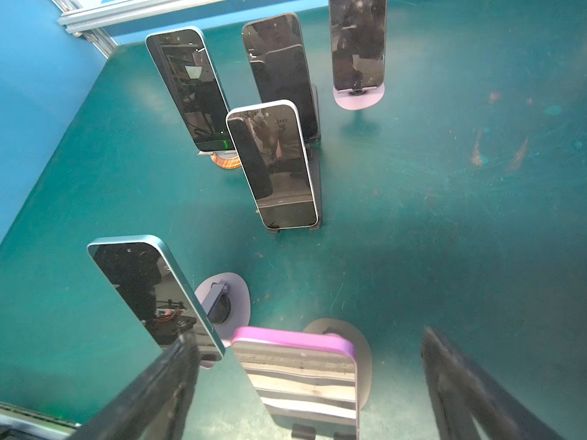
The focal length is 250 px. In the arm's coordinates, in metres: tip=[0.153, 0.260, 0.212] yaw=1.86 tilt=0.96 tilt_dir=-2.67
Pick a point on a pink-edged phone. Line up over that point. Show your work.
Pink-edged phone: at (302, 377)
Where the gripper would land: (321, 342)
Error right in the image ≈ -0.018 m
Error up in the image ≈ -0.018 m
Image right, in the arm's axes = (cos(yaw), sin(yaw)) = (cos(1.86), sin(1.86)) = (-0.285, 0.958)
Image up, in the arm's axes = (-sin(yaw), cos(yaw)) = (-0.958, -0.285)
Move = error right × image right + error up × image up = -0.018 × (-0.285, 0.958) + (-0.018) × (-0.958, -0.285) = (0.022, -0.012) m
New position = tip + move = (0.153, 0.260) + (0.022, -0.012) = (0.175, 0.248) m
Length of the move = √(0.022² + (-0.012)²) = 0.025 m
Lined up before moving (within 0.02 m)? 0.025 ≥ 0.02, so no
